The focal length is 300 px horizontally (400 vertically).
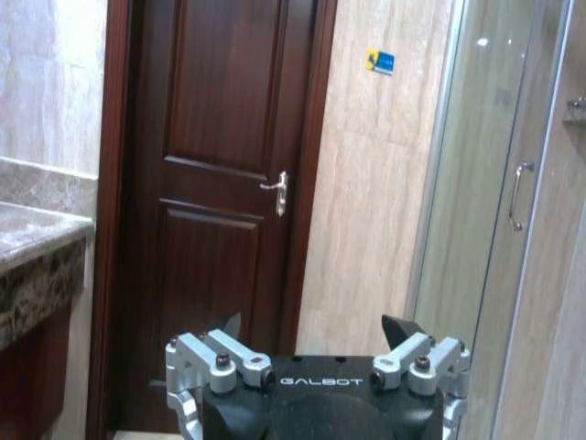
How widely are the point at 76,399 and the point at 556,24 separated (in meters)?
1.87

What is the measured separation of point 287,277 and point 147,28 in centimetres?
92.2

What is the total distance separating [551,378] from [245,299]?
1.54 metres

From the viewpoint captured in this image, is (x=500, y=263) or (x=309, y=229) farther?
(x=309, y=229)

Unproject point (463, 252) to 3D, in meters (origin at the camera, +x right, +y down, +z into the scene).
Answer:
(0.611, 0.084, 1.091)

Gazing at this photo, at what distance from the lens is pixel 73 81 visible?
1040 millimetres

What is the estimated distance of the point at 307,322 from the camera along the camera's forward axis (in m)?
1.27

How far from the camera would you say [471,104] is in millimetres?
1162

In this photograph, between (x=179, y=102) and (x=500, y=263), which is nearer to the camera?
(x=500, y=263)

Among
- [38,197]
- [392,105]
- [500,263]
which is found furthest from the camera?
[392,105]

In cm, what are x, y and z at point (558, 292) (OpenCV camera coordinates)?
(129.4, 26.6, 147.1)

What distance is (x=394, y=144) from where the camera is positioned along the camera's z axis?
1.29 m

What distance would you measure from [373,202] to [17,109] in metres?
1.34

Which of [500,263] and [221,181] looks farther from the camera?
[221,181]

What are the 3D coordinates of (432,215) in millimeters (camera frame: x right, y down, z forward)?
(589, -21, 1299)

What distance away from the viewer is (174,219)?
4.045 ft

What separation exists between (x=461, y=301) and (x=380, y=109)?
654mm

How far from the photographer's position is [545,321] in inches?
58.89

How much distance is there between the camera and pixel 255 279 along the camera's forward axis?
4.314 ft

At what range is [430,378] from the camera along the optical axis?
0.12 metres

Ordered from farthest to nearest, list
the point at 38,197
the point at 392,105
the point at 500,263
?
the point at 392,105 → the point at 38,197 → the point at 500,263

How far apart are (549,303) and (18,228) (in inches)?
86.29

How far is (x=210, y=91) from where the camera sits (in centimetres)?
122.2
